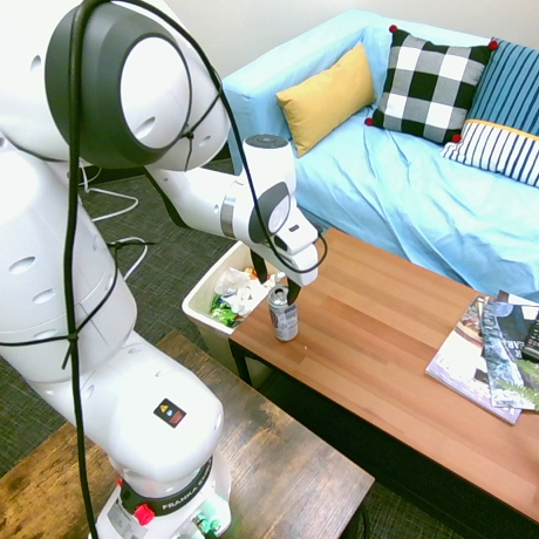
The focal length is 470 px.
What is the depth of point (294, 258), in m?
0.799
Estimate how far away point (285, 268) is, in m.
0.856
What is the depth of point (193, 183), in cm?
69.3
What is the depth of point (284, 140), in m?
0.731
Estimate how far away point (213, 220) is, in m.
0.692
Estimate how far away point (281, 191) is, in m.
0.705
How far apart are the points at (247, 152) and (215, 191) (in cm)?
8.1
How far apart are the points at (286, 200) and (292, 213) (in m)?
0.083
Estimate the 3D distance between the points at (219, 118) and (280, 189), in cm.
23.9
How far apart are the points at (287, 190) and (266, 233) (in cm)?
7.8
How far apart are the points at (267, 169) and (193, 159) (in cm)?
22.1
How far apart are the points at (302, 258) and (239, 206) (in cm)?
17.2
